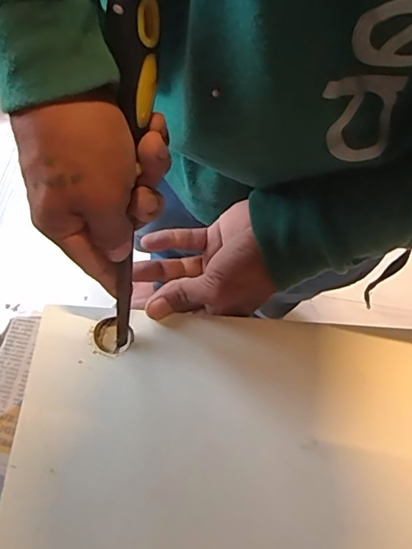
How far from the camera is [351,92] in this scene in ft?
0.82

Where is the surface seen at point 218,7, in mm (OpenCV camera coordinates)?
(6, -123, 220)

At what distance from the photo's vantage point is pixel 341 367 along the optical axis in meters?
0.37

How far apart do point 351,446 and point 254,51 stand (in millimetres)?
279

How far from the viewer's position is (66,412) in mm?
363

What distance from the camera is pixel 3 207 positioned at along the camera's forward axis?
52.39 inches

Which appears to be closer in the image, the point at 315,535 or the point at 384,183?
the point at 384,183

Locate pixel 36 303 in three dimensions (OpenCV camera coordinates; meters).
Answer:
(-0.443, 0.077, 1.231)

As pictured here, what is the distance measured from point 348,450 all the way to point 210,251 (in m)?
0.19

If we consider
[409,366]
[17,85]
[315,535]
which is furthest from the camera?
[409,366]

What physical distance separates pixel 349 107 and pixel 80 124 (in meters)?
0.14

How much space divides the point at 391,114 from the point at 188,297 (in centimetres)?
18.8

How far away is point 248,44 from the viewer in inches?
8.59

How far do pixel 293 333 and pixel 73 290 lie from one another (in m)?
0.94

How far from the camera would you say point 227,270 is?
0.35m

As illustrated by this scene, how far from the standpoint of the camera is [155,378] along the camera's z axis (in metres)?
0.38

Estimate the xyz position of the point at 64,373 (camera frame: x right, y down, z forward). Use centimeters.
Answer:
(-11.2, 7.9, 37.5)

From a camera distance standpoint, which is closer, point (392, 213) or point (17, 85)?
point (17, 85)

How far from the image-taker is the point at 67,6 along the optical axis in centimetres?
23.1

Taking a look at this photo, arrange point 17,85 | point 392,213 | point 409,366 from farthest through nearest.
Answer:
point 409,366, point 392,213, point 17,85

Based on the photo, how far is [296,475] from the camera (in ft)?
1.15

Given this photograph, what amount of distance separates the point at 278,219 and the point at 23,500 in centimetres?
27.2
